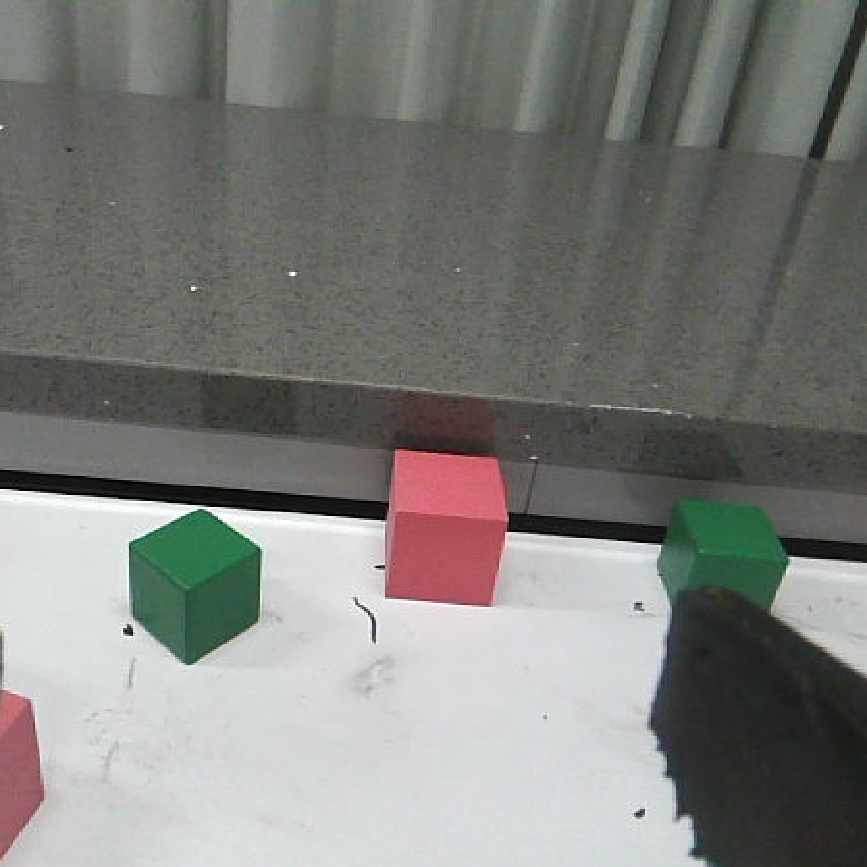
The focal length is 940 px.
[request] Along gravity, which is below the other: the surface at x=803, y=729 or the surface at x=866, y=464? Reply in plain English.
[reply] Of the surface at x=803, y=729 and the surface at x=866, y=464, the surface at x=866, y=464 is lower.
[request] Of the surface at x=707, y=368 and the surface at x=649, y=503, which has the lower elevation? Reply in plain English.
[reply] The one that's lower is the surface at x=649, y=503.
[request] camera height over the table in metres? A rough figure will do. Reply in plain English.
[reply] The camera is 0.35 metres above the table.
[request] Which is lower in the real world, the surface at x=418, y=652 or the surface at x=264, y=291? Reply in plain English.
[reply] Of the surface at x=418, y=652 and the surface at x=264, y=291, the surface at x=418, y=652 is lower.
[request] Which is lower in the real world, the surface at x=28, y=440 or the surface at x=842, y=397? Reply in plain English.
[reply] Of the surface at x=28, y=440 and the surface at x=842, y=397, the surface at x=28, y=440 is lower.
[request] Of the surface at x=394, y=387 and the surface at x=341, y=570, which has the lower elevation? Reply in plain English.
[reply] Of the surface at x=394, y=387 and the surface at x=341, y=570, the surface at x=341, y=570 is lower.
